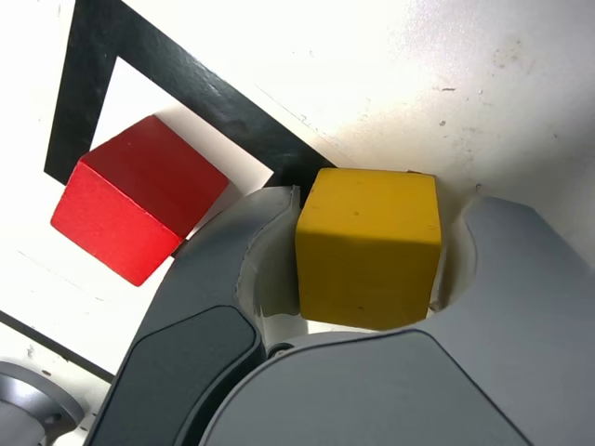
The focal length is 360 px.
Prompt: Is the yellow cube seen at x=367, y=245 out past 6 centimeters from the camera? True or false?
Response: true

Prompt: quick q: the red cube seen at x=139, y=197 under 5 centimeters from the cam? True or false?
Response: false

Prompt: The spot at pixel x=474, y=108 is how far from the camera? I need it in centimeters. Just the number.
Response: 11.1

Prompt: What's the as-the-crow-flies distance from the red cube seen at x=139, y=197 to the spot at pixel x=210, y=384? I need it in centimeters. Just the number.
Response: 7.4

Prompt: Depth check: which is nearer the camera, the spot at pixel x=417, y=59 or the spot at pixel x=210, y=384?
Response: spot at pixel x=210, y=384

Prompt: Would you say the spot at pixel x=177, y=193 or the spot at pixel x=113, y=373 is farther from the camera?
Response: spot at pixel x=113, y=373

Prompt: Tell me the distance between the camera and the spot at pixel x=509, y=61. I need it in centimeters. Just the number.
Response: 10.1

